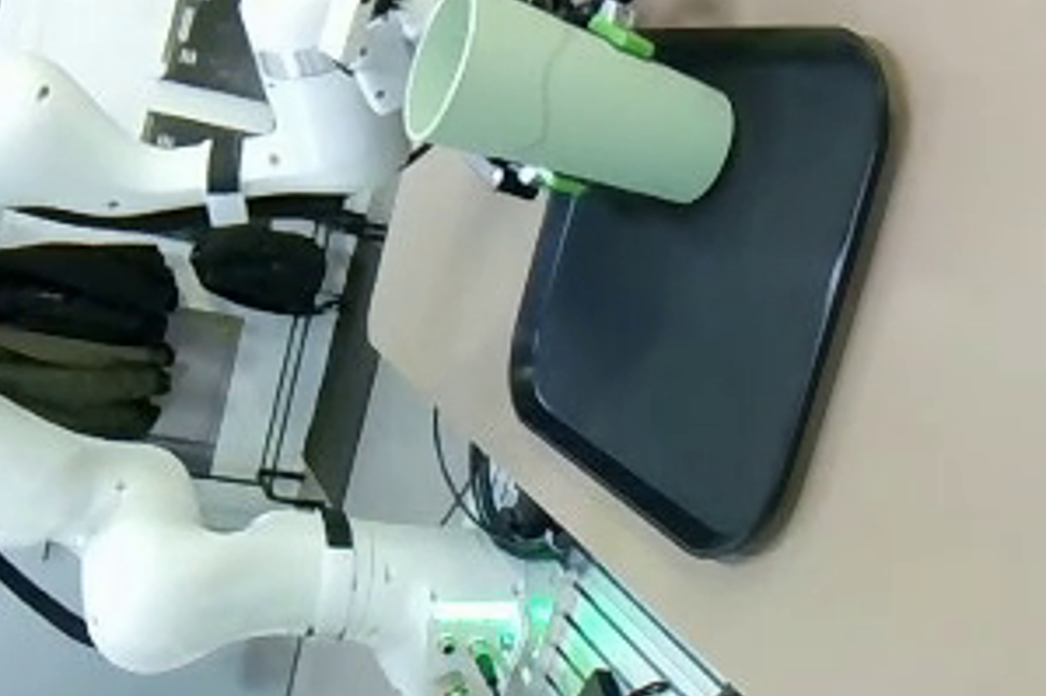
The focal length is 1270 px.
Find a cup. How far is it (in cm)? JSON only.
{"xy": [509, 82], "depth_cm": 59.1}
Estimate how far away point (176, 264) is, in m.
4.26
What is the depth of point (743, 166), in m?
0.64
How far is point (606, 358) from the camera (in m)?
0.76
